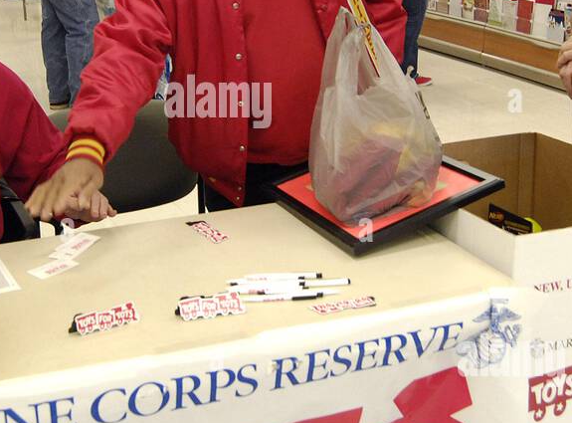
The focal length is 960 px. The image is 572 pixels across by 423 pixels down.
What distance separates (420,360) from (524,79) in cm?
587

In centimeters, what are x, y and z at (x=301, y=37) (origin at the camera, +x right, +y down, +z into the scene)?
(3, -38, 205)

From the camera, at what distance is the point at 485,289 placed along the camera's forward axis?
5.02ft

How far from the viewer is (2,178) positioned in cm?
226

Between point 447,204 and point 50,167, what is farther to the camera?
point 50,167

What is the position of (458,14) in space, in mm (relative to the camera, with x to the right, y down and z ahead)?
(1384, -1593, 7761)

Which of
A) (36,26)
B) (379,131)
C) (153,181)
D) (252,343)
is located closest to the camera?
(252,343)

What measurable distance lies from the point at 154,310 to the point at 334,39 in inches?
24.1

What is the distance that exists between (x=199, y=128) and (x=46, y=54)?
4536 millimetres

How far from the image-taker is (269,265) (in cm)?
163

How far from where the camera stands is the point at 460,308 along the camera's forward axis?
1.50 m

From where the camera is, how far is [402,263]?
1.63 metres

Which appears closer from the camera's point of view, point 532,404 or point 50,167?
point 532,404

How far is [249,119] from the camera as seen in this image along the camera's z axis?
208cm

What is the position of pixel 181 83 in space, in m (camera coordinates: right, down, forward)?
(-0.23, -0.28, 2.06)

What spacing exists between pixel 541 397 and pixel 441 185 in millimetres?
403

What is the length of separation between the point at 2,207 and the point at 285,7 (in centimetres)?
84

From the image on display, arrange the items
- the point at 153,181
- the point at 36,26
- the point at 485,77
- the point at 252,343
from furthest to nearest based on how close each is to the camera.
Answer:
the point at 36,26, the point at 485,77, the point at 153,181, the point at 252,343

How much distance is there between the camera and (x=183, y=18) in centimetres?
198

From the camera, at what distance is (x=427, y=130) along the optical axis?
1662 mm

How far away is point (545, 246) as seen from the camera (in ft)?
5.00

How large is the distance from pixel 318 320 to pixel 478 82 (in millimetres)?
5874

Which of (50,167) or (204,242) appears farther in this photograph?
(50,167)
